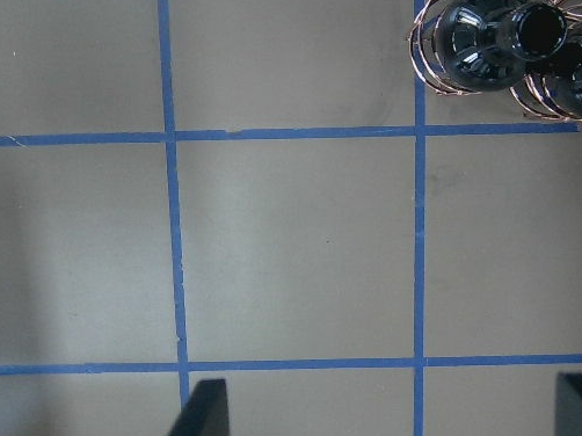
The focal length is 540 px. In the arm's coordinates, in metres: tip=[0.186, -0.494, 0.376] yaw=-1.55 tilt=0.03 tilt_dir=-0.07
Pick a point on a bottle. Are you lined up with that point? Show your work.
Bottle: pixel (490, 31)
Where the gripper would land: (360, 218)
Offset right in the image ≈ 0.077 m
Offset up in the image ≈ 0.136 m
Image right, in the arm's axes = (cos(yaw), sin(yaw)) = (cos(-1.55), sin(-1.55)) = (0.021, -1.000)
Image up, in the arm's axes = (-sin(yaw), cos(yaw)) = (1.000, 0.021)
Move = offset right × image right + offset up × image up = 0.077 × (0.021, -1.000) + 0.136 × (1.000, 0.021) = (0.138, -0.074) m
New position = tip + move = (0.186, -0.494) + (0.138, -0.074) = (0.324, -0.568) m
Distance to move = √(0.138² + (-0.074)²) = 0.157 m
Lined up (within 0.02 m)? 0.157 ≥ 0.02, so no
